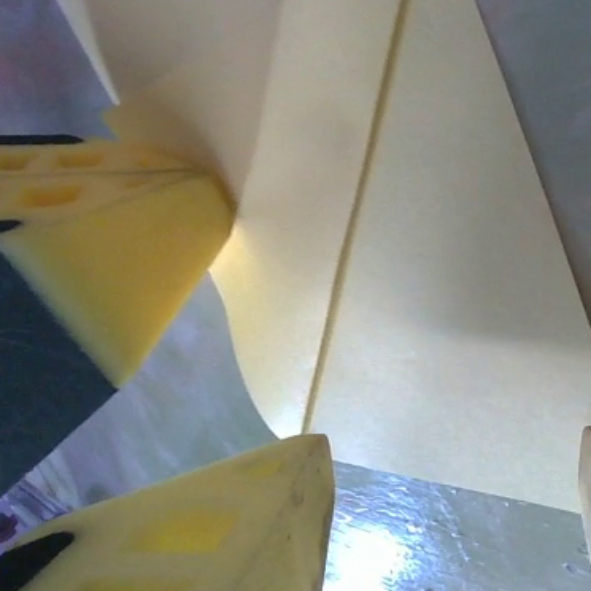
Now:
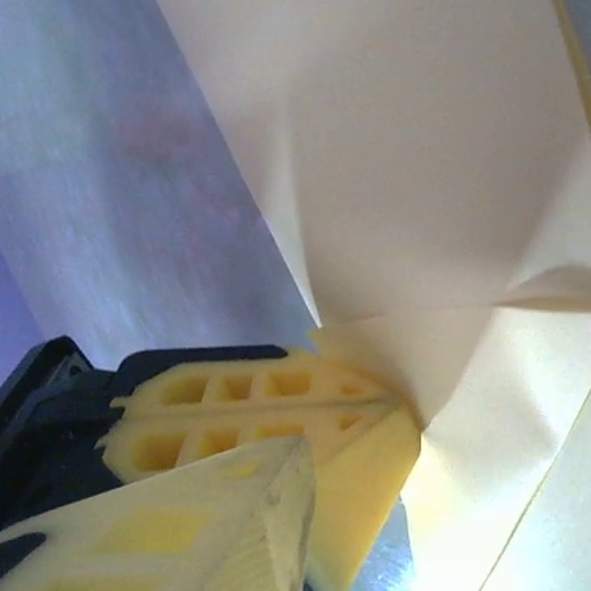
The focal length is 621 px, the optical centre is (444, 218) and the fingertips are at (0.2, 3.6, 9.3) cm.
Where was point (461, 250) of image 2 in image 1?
out of view
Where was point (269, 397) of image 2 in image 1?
[48, 168]
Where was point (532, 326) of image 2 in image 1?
[322, 4]
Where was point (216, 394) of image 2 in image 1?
out of view
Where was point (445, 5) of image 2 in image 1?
out of view
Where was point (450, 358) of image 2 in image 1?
[247, 98]
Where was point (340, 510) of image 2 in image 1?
[124, 272]
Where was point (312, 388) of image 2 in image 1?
[102, 163]
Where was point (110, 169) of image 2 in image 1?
out of view
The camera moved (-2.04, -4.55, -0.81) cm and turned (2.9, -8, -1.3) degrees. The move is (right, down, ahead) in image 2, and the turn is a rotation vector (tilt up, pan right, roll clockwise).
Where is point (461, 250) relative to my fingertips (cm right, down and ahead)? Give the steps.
In image 1: out of view, so can't triangulate
Depth by eye ~ 11.2 cm
Right of the camera = (x - centre x) * depth / focal length = (461 - 444) * 11.2 / 621 = 0.3 cm
Down from the camera = (y - centre y) * depth / focal length = (250 - 218) * 11.2 / 621 = 0.6 cm
Offset = (right, down, depth) - fingertips = (0.3, 0.6, 11.2) - (0.2, 3.6, 9.3) = (0.1, -3.0, 1.9) cm
Between the fingers? no
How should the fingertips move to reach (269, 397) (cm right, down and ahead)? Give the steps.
In image 1: (48, 168)
Lens distortion: small
Without the rotation = (48, 168) rotated by (-2.9, 8, 1.3) degrees = (162, 195)
Parallax in y = 195 - 397 = -202 px
Pixels from centre = 195 - 218 = -23 px
Depth = (focal length * move down - pixels from centre * move ahead) / parallax = (621 * (-4.55) - (-23) * (-0.81)) / (-202) = (-2825.55 - 18.63) / (-202) = -2844.18 / (-202) = 14.1 cm
Right of the camera = (x - centre x) * depth / focal length = (269 - 444) * 14.1 / 621 = -4.0 cm
Down from the camera = (y - centre y) * depth / focal length = (397 - 218) * 14.1 / 621 = 4.1 cm
Offset = (right, down, depth) - fingertips = (-4.0, 4.1, 14.1) - (0.2, 3.6, 9.3) = (-4.2, 0.5, 4.8) cm
Between the fingers? no
